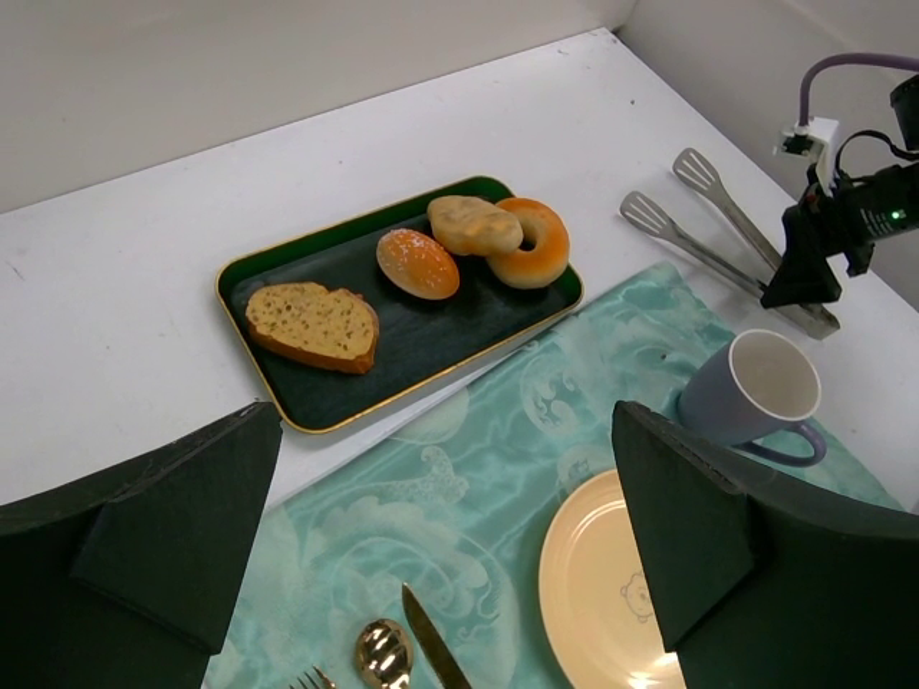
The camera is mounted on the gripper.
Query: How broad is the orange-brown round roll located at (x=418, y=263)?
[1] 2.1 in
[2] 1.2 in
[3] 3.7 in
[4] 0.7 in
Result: 1
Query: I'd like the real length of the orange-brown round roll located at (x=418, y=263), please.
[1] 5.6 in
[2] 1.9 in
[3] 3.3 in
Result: 3
